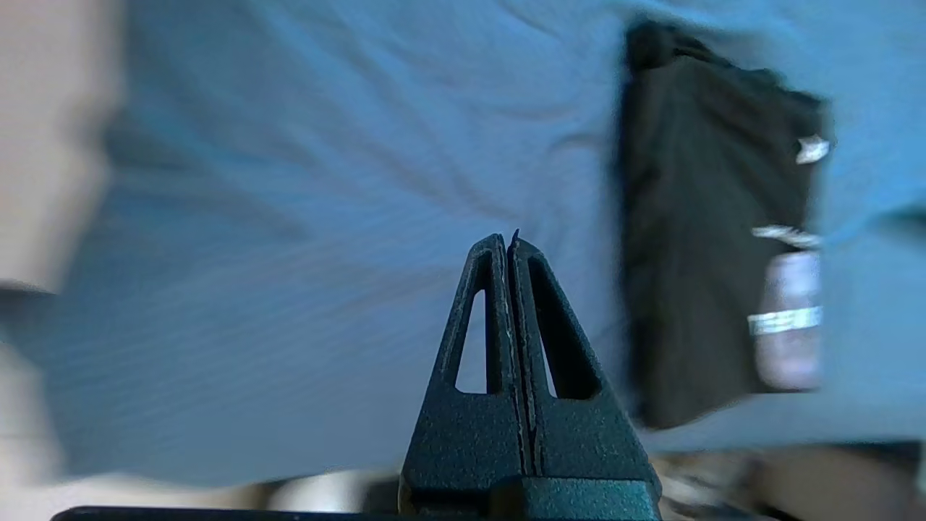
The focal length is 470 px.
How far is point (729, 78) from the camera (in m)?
0.368
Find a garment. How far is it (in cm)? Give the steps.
Pixel: (710, 239)
Endpoints: (712, 411), (730, 62)
Apparent size = √((730 - 712)² + (411 - 62)²) = 349 px
Real size ≈ 29.9 cm
Depth = focal length · real size / apparent size = 470 · 29.9 / 349 = 40.3 cm
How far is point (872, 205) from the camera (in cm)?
56.5
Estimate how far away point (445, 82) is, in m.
0.287
